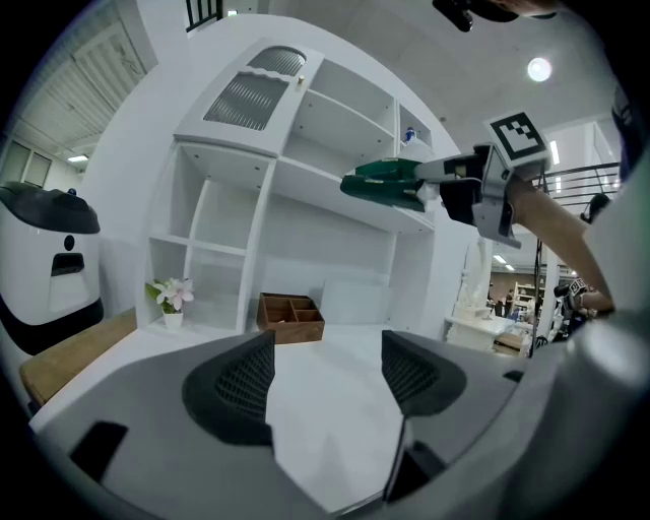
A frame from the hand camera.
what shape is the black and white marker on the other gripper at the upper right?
it's a square.
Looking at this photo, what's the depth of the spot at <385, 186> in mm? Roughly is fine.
Approximately 227 mm.
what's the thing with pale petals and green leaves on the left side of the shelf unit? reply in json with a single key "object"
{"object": "potted flower"}
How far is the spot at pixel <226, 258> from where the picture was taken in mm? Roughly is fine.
Approximately 561 mm.
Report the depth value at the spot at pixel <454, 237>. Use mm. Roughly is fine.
Approximately 1048 mm.
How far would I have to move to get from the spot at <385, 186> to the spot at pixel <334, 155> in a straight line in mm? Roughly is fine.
Approximately 576 mm.
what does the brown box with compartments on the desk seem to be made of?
wood, by the look of it
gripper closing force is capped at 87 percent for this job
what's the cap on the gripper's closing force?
the closing force is capped at 87 percent.
